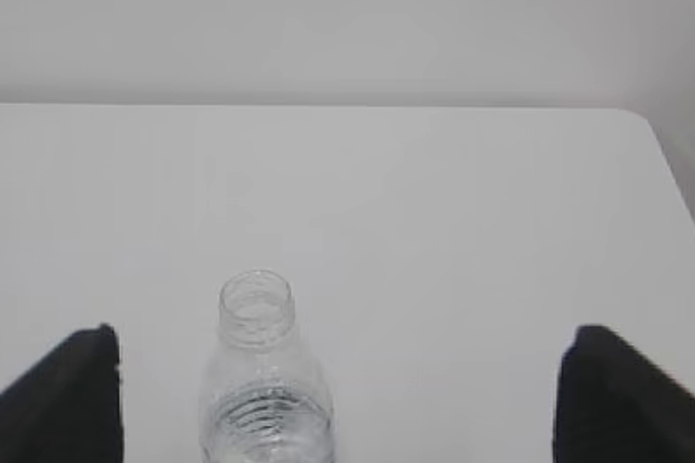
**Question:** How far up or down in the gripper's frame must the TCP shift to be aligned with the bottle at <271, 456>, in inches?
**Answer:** Shift 7.2in down.

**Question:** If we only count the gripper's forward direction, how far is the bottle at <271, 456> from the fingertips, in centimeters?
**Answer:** That'd be 18.2cm.

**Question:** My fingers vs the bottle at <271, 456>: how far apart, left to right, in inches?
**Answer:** About 0.9in to the left.

